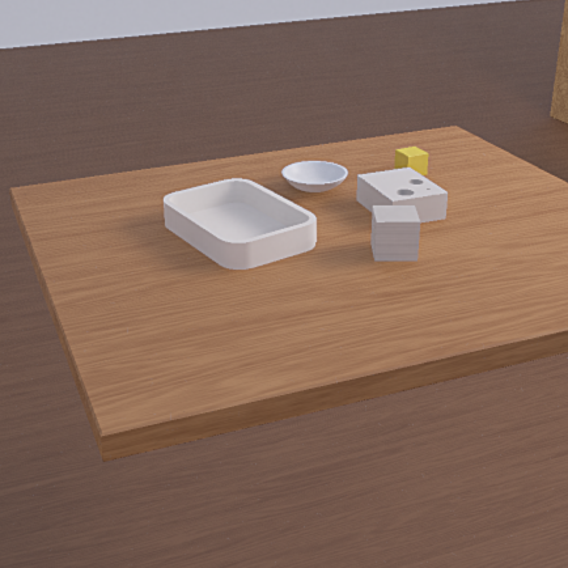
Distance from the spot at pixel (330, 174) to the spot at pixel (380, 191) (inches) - 5.7 inches
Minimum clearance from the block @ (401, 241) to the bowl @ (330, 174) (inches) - 5.9 inches
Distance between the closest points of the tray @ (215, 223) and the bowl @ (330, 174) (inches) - 2.4 inches
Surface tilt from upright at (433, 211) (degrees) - 0 degrees
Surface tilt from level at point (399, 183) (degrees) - 2 degrees
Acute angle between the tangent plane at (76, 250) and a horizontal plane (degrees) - 0 degrees
